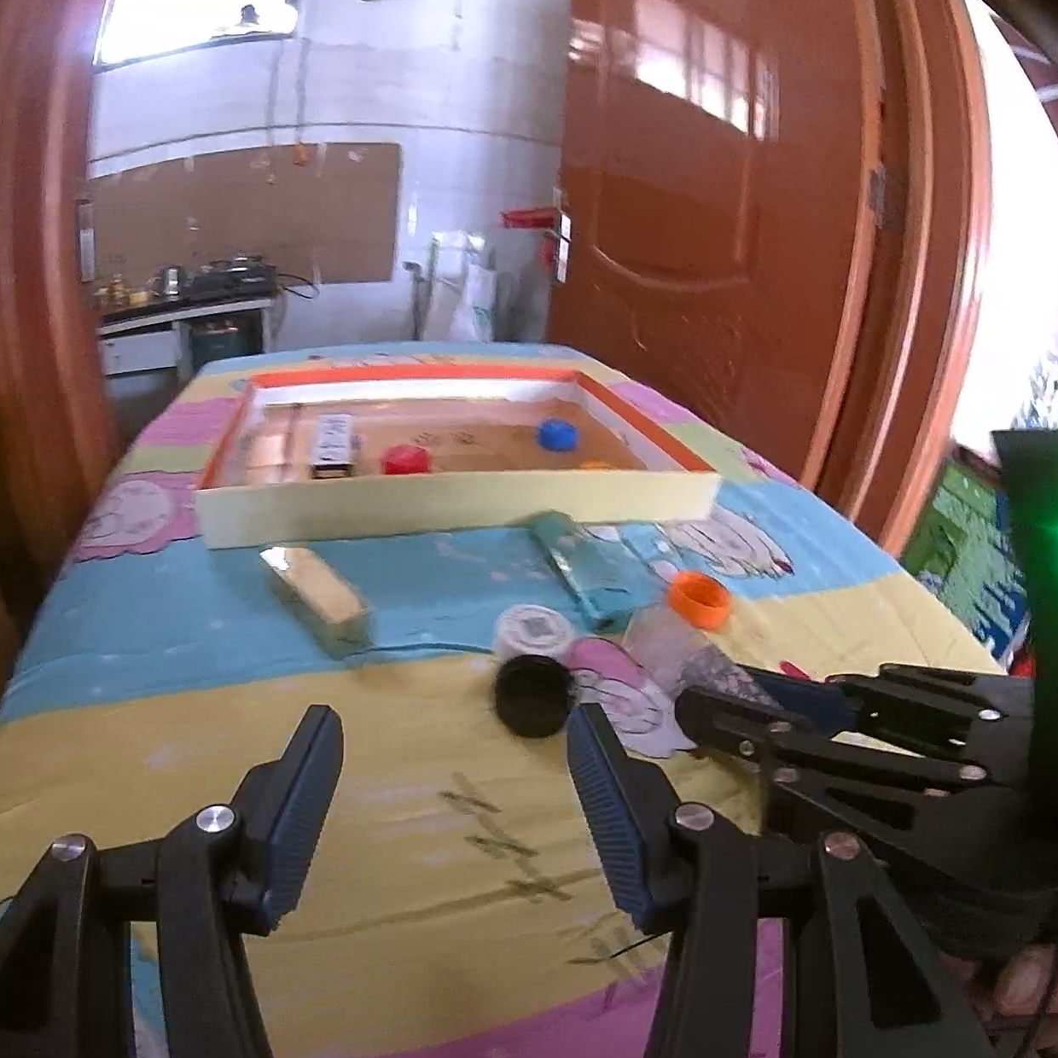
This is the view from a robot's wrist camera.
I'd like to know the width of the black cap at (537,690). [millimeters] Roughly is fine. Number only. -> 28
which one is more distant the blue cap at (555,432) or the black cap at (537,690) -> blue cap
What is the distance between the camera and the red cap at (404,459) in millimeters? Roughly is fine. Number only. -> 310
